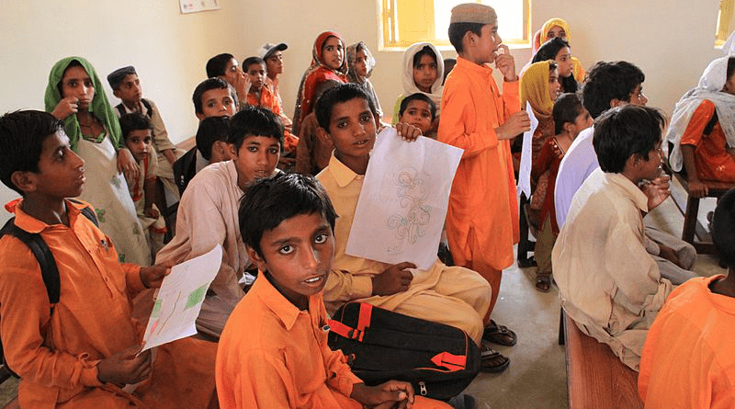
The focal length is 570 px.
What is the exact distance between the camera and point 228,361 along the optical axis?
4.29 ft

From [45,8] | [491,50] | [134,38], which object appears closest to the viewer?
[491,50]

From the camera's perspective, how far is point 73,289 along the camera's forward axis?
1.60 metres

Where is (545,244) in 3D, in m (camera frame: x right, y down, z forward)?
(0.99, 0.22, 3.15)

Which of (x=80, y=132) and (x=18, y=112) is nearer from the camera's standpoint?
(x=18, y=112)

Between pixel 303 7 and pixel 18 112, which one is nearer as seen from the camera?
pixel 18 112

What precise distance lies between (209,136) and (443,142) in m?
1.25

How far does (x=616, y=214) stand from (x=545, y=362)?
1.01 m

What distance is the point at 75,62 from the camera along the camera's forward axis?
9.89ft

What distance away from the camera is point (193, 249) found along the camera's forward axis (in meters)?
2.05

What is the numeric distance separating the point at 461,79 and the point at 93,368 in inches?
67.5

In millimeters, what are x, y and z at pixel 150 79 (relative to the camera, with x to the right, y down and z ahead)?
(-1925, -1107, 5027)

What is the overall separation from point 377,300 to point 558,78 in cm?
275

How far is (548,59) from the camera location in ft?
14.5

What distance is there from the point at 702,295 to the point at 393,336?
0.91 m

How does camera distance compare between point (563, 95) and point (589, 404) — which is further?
point (563, 95)

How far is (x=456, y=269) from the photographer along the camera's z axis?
7.45ft

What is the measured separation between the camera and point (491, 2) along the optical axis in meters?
6.23

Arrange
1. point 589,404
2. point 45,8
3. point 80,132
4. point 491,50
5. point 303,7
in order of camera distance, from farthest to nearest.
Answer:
point 303,7, point 45,8, point 80,132, point 491,50, point 589,404

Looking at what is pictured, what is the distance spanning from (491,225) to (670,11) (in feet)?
15.1

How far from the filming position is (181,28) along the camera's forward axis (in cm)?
549

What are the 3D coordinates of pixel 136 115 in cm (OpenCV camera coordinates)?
(-144, -56, 354)

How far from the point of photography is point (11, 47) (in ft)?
11.8
